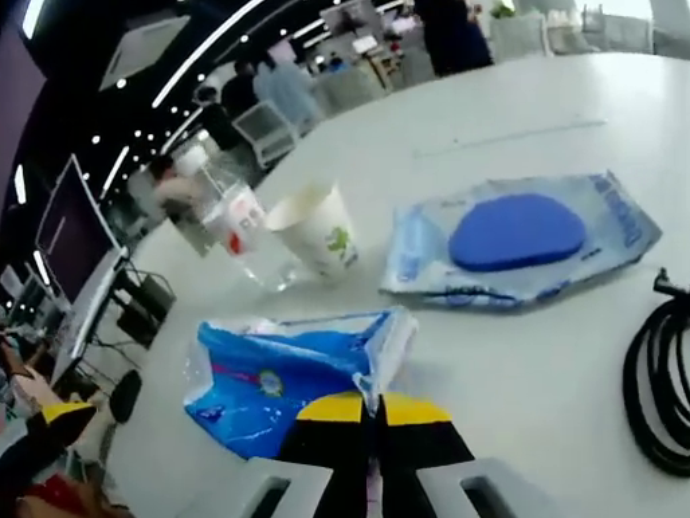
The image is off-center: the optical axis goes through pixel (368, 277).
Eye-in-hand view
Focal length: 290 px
How is the blue lid positioned relative to the camera? Give its x, y, z in meters, where the axes are x right, y down, z forward. -> (0.105, -0.027, 0.197)
In the camera's frame, with x right, y down, z forward, what is the (x, y, z) position of the paper cup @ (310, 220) in meters? -> (-0.048, -0.038, 0.217)
